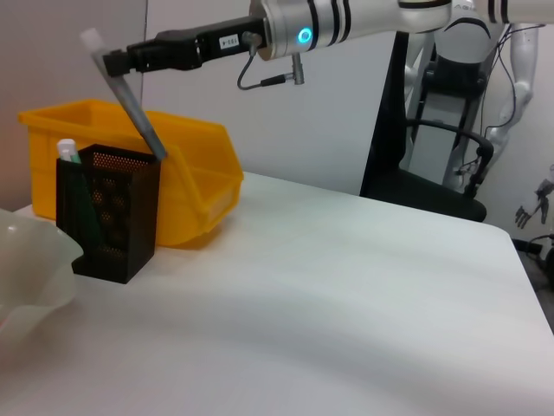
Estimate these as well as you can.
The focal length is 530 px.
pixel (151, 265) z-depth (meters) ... 0.54
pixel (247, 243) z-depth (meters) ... 0.62
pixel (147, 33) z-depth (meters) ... 0.88
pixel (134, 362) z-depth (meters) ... 0.39
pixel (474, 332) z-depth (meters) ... 0.50
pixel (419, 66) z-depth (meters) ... 2.39
